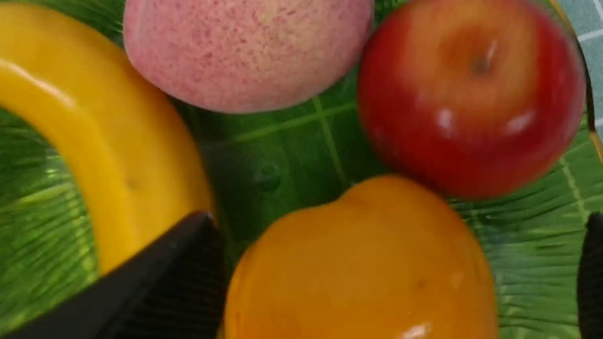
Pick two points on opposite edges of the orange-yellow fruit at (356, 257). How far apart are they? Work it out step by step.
Physical span ~ 7.1 cm
Edge pixels: (243, 257), (484, 257)
Span in the image = 484 - 243 = 241 px
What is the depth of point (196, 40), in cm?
17.9
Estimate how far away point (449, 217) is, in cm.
17.9
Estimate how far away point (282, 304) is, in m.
0.155
